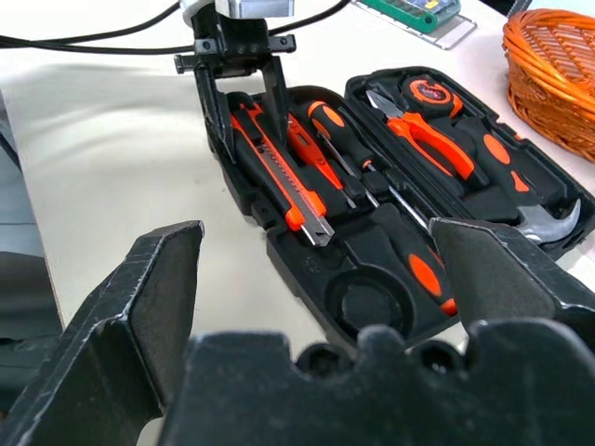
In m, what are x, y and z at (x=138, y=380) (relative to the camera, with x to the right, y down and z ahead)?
(-0.026, 0.027, 0.062)

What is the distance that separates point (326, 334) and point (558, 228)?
8.47 inches

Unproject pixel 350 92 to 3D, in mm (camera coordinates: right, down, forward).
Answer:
(57, -128, 366)

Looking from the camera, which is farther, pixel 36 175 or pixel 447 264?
pixel 36 175

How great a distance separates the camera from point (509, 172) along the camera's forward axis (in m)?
0.32

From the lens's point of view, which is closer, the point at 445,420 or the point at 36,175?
the point at 445,420

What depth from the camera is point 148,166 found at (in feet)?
0.97

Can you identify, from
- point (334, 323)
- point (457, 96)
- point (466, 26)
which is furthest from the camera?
point (466, 26)

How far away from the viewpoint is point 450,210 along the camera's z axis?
285 millimetres

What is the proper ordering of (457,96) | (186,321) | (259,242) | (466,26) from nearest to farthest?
(186,321), (259,242), (457,96), (466,26)

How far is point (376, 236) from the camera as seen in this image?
0.27m

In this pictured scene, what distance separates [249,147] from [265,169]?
25 mm

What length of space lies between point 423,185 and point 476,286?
233 mm

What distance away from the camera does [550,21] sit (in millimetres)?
460

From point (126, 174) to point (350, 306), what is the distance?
0.20 meters

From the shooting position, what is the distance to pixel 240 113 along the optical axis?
301mm

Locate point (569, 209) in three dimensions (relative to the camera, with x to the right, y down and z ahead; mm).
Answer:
(240, -9, 314)

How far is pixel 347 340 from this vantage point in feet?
0.68

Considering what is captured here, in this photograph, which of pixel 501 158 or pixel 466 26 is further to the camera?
pixel 466 26

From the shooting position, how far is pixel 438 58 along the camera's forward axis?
1.711ft

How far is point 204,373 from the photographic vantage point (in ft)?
0.15

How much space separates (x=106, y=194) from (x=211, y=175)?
0.263 feet

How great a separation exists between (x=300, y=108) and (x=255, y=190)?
0.12m
